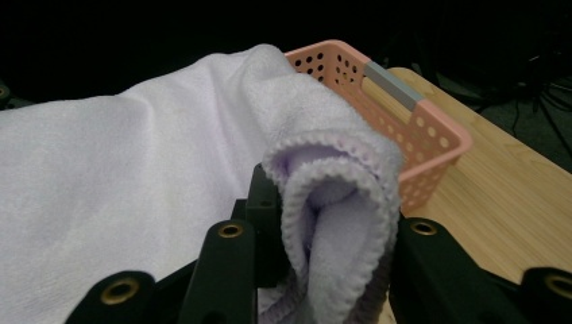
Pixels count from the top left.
* **shallower of pixel (339, 145) and pixel (184, 227):** Pixel (339, 145)
* **depth reading for pixel (449, 134):** 24.9 cm
* **sensor-to-pixel (111, 188) distance:** 15.7 cm
* **deeper object, pixel (549, 145) vs pixel (122, 169):** Pixel (549, 145)
* **pixel (220, 166) depth from viewpoint:** 15.7 cm
